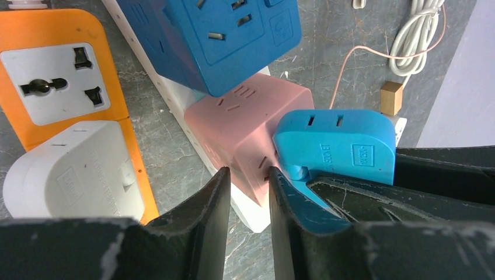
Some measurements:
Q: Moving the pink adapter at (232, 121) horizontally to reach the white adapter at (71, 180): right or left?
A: Left.
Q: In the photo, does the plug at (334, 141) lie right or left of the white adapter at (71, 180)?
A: Right.
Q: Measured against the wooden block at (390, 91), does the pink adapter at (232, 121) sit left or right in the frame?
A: Left.
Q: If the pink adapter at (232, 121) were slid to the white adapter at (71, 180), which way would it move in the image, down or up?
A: Down.
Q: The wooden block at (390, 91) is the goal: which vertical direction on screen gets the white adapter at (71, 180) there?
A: Up.
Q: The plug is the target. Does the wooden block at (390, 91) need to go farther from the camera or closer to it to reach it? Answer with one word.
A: Closer.
